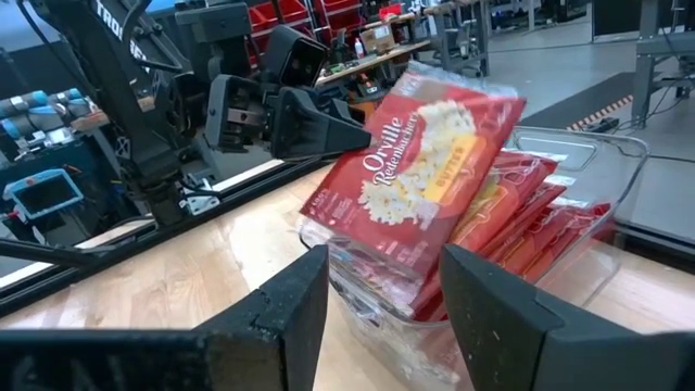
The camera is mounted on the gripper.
**Could you work out how far sideways the hand has to go to line up with the top popcorn bag seen at <392, 197>? No need to be exact. Tell me briefly.**
About 2 centimeters to the right, I think.

**Suppose you drive the end effector forward by 23 centimeters. Would you still come up short of the top popcorn bag seen at <392, 197>?**
No

